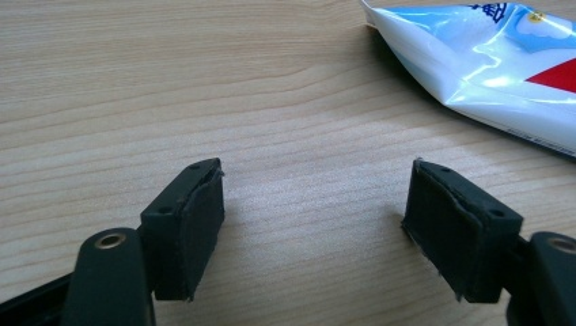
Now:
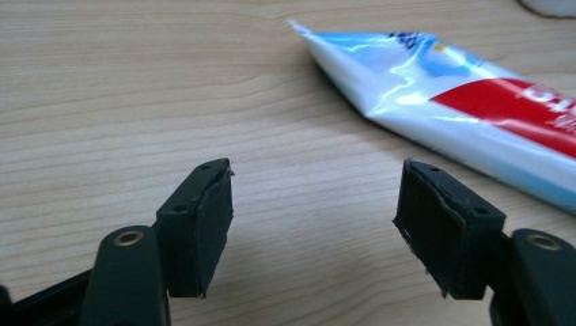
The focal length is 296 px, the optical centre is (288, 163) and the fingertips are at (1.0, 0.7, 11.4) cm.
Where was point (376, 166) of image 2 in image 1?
[460, 162]
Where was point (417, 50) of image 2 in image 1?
[506, 23]
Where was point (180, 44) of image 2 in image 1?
[221, 37]
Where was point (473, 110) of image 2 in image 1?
out of view
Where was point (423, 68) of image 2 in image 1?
[515, 43]
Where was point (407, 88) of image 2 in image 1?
[495, 68]
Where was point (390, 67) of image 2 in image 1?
[474, 44]
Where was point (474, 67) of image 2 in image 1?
out of view
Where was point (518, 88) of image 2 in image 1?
out of view
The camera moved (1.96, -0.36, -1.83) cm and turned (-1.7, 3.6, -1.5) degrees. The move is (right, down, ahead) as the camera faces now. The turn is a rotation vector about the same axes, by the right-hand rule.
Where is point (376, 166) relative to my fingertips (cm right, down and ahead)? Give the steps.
In image 1: (460, 162)
Lens distortion: small
With the camera's turn undone = (460, 162) rotated by (1.7, -3.6, 1.5) degrees = (436, 158)
Disparity in x = 436 - 376 = 60 px
Pixels from centre = 436 - 288 = 148 px
Depth = (focal length · move right - pixels from centre · move ahead) / disparity = (296 · 1.96 - 148 · (-1.83)) / 60 = (580.16 - (-270.84)) / 60 = 851 / 60 = 14.2 cm
Right of the camera = (x - centre x) · depth / focal length = (376 - 288) · 14.2 / 296 = 4.2 cm
Down from the camera = (y - centre y) · depth / focal length = (166 - 163) · 14.2 / 296 = 0.1 cm
Offset = (right, down, depth) - fingertips = (4.2, 0.1, 14.2) - (1.0, 0.7, 11.4) = (3.2, -0.6, 2.8) cm
Between the fingers? no
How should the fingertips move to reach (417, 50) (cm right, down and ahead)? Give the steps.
In image 1: (506, 23)
Lens distortion: small
With the camera's turn undone = (506, 23) rotated by (1.7, -3.6, 1.5) degrees = (485, 24)
Disparity in x = 485 - 417 = 68 px
Pixels from centre = 485 - 288 = 197 px
Depth = (focal length · move right - pixels from centre · move ahead) / disparity = (296 · 1.96 - 197 · (-1.83)) / 68 = (580.16 - (-360.51)) / 68 = 940.67 / 68 = 13.8 cm
Right of the camera = (x - centre x) · depth / focal length = (417 - 288) · 13.8 / 296 = 6.0 cm
Down from the camera = (y - centre y) · depth / focal length = (50 - 163) · 13.8 / 296 = -5.3 cm
Offset = (right, down, depth) - fingertips = (6.0, -5.3, 13.8) - (1.0, 0.7, 11.4) = (5.0, -6.0, 2.4) cm
Between the fingers? no
